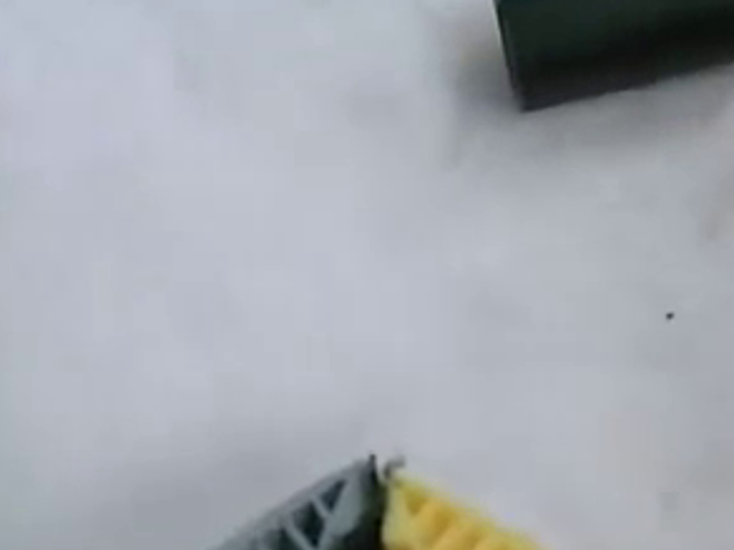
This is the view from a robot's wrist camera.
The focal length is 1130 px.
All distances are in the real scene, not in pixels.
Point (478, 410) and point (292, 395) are 2.5 cm apart.
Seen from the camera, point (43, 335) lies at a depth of 16.4 cm.
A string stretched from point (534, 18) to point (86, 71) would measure 6.9 cm.
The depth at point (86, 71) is 17.4 cm.
